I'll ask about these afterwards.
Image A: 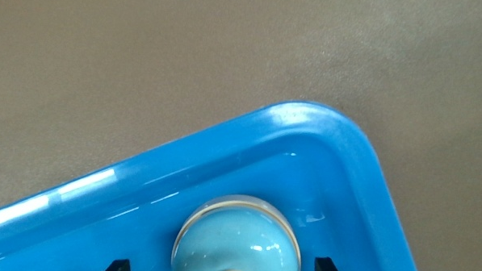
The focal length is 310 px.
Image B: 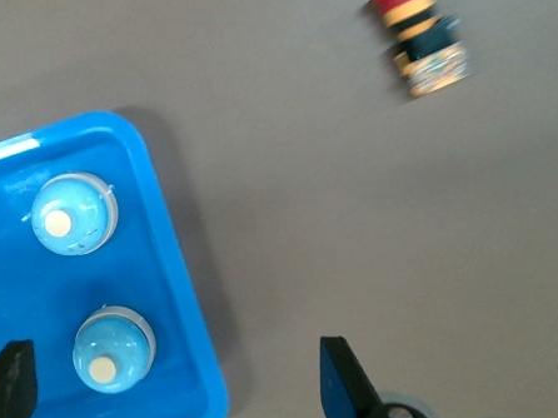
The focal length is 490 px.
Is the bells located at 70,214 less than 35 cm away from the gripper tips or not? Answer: Yep
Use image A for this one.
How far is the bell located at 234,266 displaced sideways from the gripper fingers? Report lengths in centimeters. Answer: Right 0.7 cm
